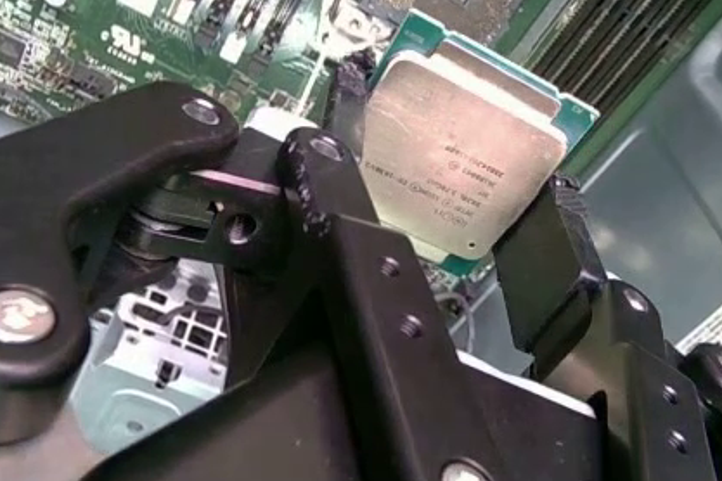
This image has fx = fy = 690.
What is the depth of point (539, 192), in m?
0.150
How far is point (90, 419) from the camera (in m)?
0.254
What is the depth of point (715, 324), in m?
0.194
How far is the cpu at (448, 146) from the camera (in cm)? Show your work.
True size ~ 4.3 cm
Endpoints: (367, 100), (535, 196)
Size in pixels = sqrt((535 - 367)**2 + (196 - 100)**2) = 193 px
Distance = focal length * true size / size in pixels = 690 * 4.3 / 193 = 15.4 cm
